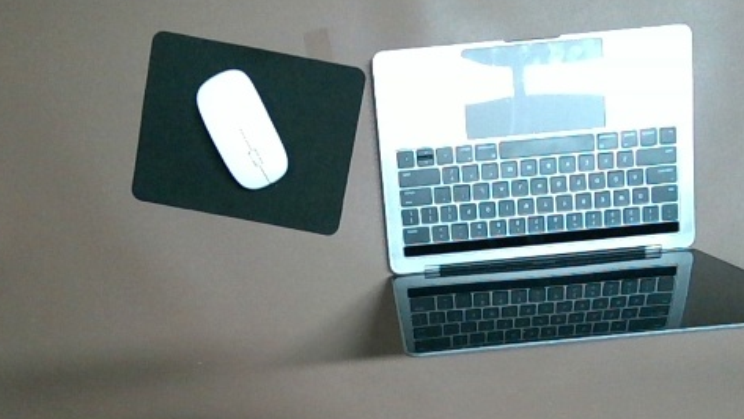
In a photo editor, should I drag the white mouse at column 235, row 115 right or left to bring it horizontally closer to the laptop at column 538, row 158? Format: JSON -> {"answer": "right"}
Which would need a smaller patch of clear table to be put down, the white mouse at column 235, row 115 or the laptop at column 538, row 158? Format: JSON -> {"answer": "the white mouse"}
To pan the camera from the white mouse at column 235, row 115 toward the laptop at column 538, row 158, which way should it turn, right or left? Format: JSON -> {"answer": "right"}
